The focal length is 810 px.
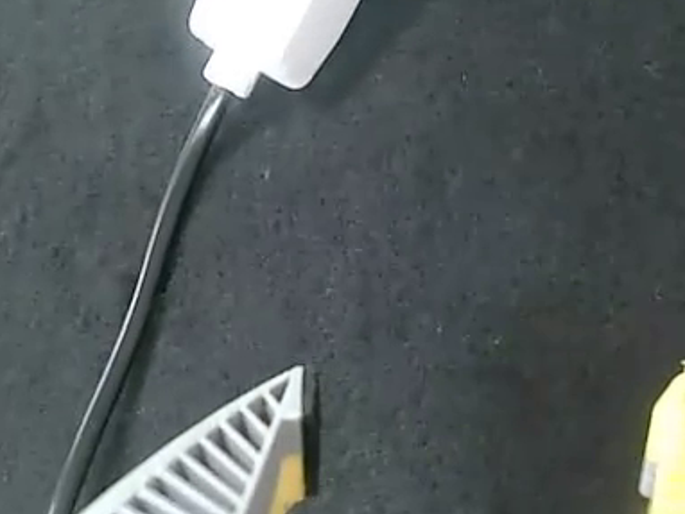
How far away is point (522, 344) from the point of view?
6.26 inches

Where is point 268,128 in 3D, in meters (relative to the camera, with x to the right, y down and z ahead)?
(-0.018, -0.031, 0.195)

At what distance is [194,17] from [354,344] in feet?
0.280

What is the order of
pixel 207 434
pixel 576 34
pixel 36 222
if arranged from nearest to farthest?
1. pixel 207 434
2. pixel 576 34
3. pixel 36 222

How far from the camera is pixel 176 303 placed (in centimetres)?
19.1

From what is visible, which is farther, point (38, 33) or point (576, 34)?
point (38, 33)

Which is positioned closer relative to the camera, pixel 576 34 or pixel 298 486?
pixel 298 486

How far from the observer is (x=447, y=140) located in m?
0.177

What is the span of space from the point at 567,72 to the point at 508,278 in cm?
4.6

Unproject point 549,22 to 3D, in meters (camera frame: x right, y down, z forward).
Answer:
(0.045, -0.051, 0.176)

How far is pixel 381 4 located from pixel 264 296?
0.243 ft

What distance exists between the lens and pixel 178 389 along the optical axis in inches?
7.26

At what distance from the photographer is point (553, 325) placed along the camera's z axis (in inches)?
6.21

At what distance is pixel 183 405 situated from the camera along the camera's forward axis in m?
0.183

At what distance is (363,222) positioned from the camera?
0.179 metres

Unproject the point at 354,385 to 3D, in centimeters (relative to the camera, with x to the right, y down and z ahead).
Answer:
(0.2, 2.7, 16.9)

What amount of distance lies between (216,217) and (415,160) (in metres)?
0.050

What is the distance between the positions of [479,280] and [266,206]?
0.054m

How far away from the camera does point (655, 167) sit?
15.9 cm

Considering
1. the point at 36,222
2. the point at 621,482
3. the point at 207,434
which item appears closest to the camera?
the point at 207,434

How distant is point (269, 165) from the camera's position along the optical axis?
0.629 feet

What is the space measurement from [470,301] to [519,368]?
0.017m
